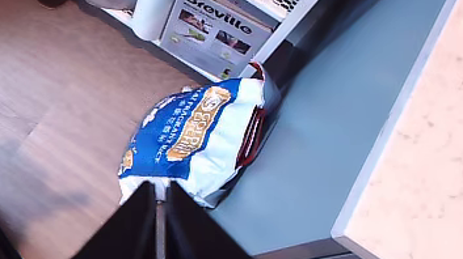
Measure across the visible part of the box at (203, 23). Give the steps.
Actual span ≈ 16.5 cm
Edge pixels: (173, 6), (254, 54)
Span in pixels = √((254 - 173)² + (54 - 6)²) = 94 px
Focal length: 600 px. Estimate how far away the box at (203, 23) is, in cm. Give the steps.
Distance = focal length × actual span / span in pixels = 600 × 16.5 / 94 = 105.3 cm
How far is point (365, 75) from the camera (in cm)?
53.3
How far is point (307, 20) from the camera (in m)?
1.260
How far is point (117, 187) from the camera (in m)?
1.218
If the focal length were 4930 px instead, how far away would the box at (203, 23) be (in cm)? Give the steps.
Distance = focal length × actual span / span in pixels = 4930 × 16.5 / 94 = 865.4 cm
